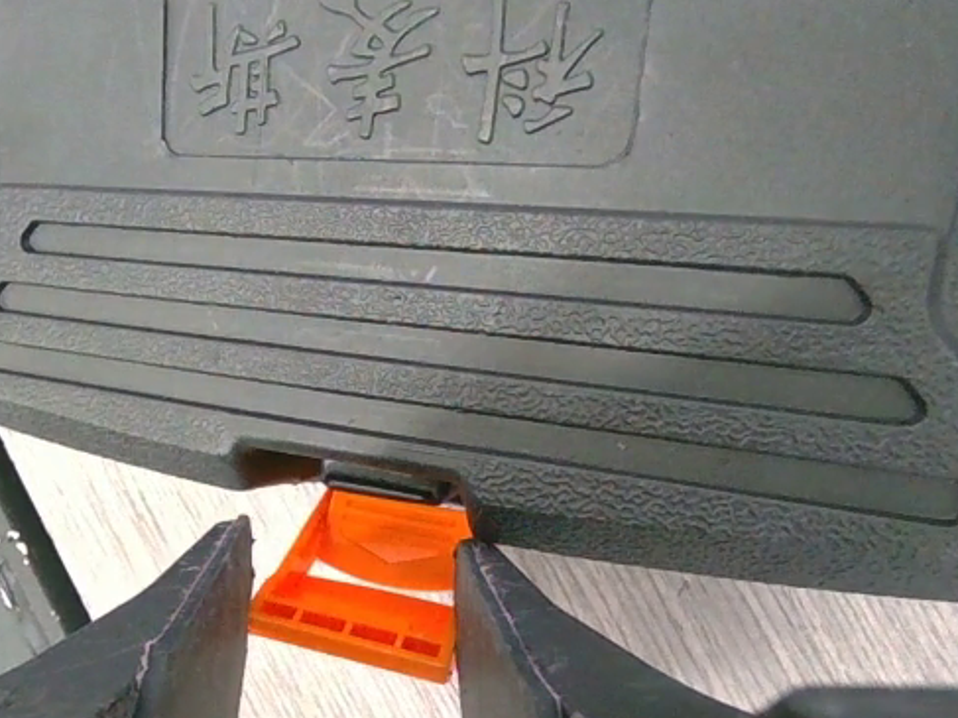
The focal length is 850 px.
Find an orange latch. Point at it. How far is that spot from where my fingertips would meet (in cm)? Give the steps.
Where the fingertips would meet: pixel (353, 548), depth ≈ 14.9 cm
Orange latch: pixel (386, 541), depth ≈ 15.6 cm
Forward = object depth - fingertip depth = 15.6 - 14.9 = 0.7 cm
Right of the fingertips ≈ 0.6 cm
Down from the fingertips ≈ 0.0 cm
Straight-line distance = sqrt(forward^2 + right^2 + down^2) = sqrt(0.7^2 + 0.6^2 + 0.0^2) = 0.9 cm
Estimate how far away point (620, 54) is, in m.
0.11
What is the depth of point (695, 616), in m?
0.19
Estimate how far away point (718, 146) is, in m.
0.11
